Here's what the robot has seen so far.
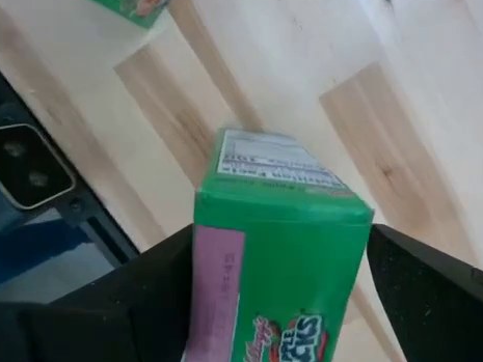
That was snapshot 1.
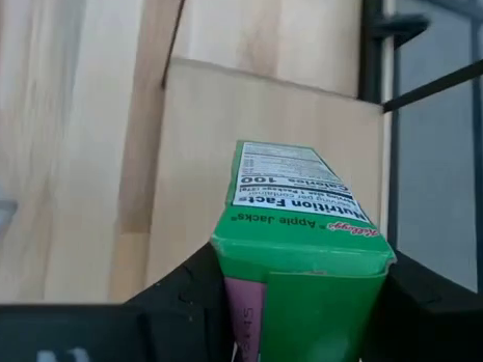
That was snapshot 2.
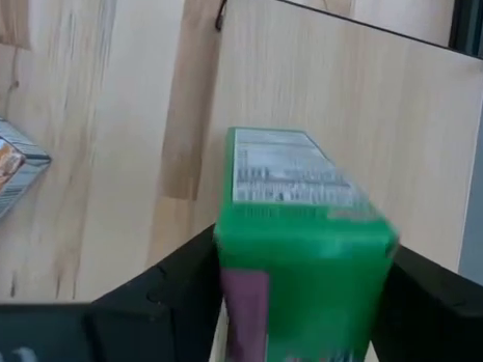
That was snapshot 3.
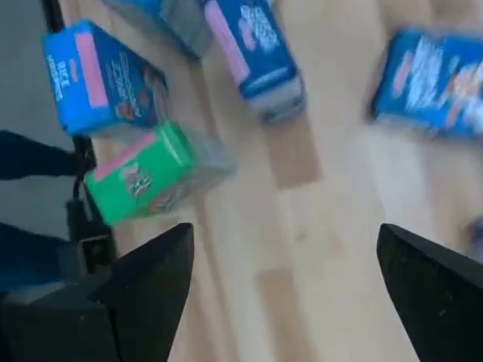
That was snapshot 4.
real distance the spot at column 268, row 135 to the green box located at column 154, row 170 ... 14cm
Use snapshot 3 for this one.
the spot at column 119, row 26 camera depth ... 23cm
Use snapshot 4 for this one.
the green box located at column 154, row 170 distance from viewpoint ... 22cm
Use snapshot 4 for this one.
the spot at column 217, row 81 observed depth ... 34cm
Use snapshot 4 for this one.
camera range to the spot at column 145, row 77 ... 32cm
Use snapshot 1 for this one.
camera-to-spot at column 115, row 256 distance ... 21cm
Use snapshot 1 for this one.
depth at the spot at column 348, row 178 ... 19cm
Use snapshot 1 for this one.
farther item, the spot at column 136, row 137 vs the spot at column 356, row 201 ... the spot at column 136, row 137
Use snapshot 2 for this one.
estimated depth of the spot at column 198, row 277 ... 7cm
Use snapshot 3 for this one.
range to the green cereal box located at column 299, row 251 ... 7cm
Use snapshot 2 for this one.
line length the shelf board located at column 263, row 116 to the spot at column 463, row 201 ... 151cm
